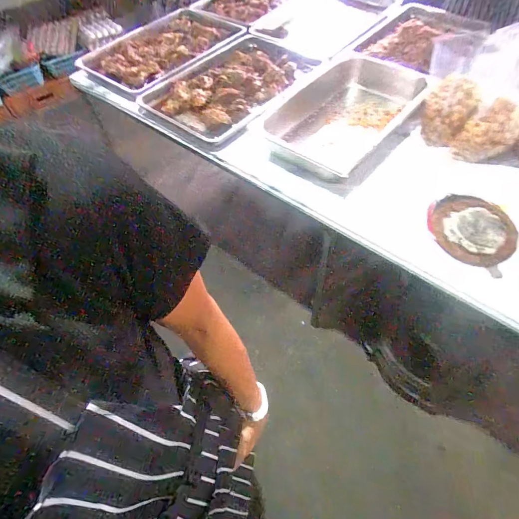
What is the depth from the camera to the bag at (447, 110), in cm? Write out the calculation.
Edges: (472, 80), (424, 141)
Real span parallel to the image plane ≈ 21.5 cm
Span in pixels = sqrt((472 - 424)^2 + (141 - 80)^2) = 78 px
Focal length ≈ 350 px
Depth = focal length * real span / span in pixels = 350 * 21.5 / 78 = 96.5 cm
